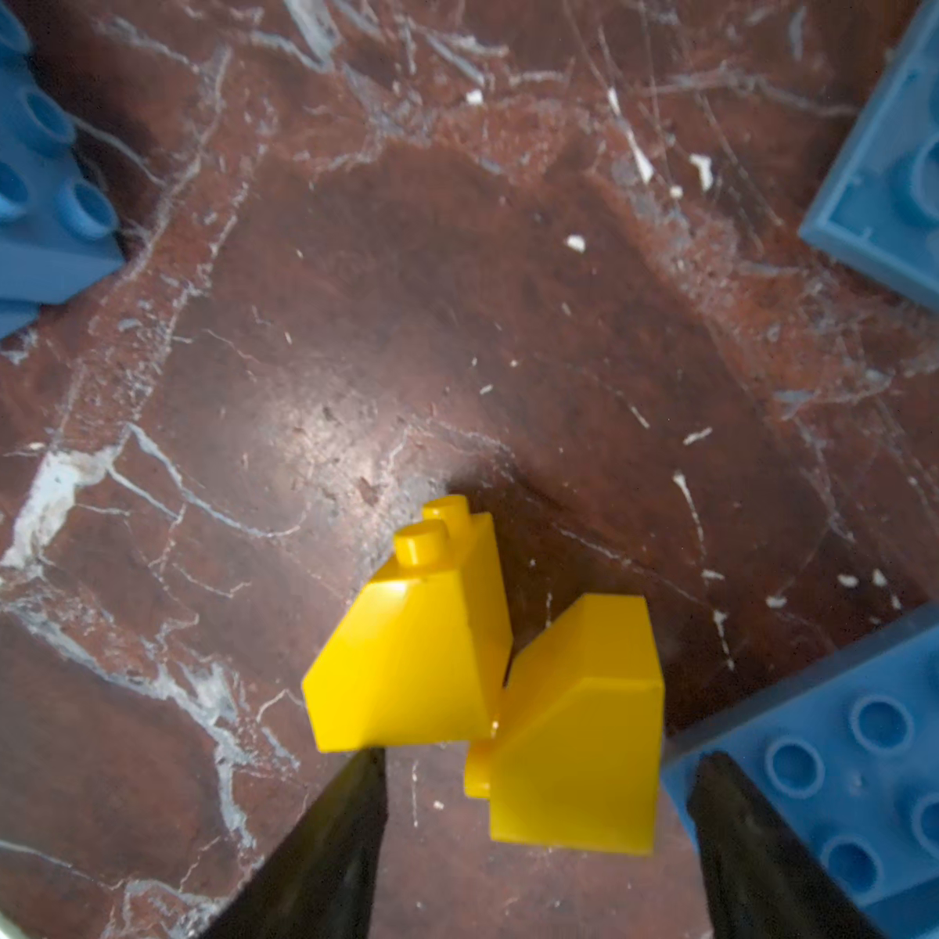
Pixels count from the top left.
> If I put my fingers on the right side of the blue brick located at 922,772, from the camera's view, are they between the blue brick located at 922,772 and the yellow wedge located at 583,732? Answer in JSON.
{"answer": "no"}
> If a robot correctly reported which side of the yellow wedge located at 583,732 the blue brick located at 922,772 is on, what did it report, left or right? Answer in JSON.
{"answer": "right"}
